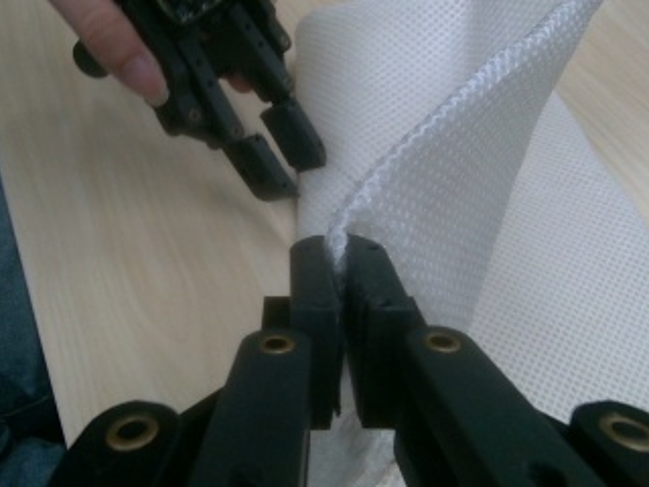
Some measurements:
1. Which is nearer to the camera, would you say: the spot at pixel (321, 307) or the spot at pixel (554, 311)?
It looks like the spot at pixel (321, 307) is nearer.
